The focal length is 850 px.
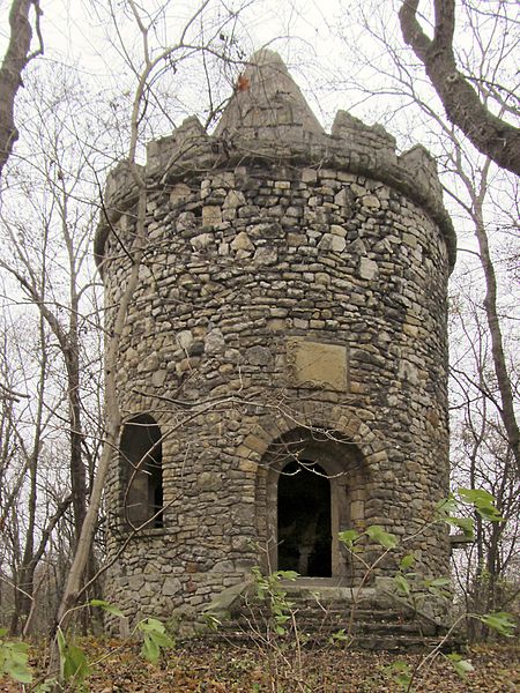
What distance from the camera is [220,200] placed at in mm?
9508

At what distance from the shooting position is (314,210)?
947cm

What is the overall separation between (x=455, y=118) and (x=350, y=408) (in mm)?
3782

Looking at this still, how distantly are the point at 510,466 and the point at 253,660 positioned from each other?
11151mm

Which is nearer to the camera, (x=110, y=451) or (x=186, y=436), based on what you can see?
(x=110, y=451)

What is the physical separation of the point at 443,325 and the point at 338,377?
235 cm

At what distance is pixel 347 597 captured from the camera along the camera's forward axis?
8.52m

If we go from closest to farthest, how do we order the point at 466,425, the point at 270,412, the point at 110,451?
the point at 110,451 → the point at 270,412 → the point at 466,425

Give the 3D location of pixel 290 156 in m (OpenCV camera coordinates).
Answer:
(0.34, -2.12, 9.48)

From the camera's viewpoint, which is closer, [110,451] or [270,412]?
[110,451]

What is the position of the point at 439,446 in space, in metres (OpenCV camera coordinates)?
(2.14, 1.19, 10.14)

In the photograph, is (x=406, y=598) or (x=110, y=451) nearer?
(x=110, y=451)

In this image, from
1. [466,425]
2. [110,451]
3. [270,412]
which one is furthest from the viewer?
[466,425]

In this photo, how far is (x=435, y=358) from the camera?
10289 mm

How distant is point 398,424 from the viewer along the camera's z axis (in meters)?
9.39

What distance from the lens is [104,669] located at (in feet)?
24.3

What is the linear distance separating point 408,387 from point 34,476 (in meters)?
6.11

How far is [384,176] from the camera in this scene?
985 cm

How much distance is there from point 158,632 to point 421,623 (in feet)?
18.7

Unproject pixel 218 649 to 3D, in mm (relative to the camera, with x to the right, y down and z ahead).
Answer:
(-377, 2790, 7828)

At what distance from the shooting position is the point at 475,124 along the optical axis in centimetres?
595

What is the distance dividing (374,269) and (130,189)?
10.0ft

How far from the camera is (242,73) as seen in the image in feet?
22.8
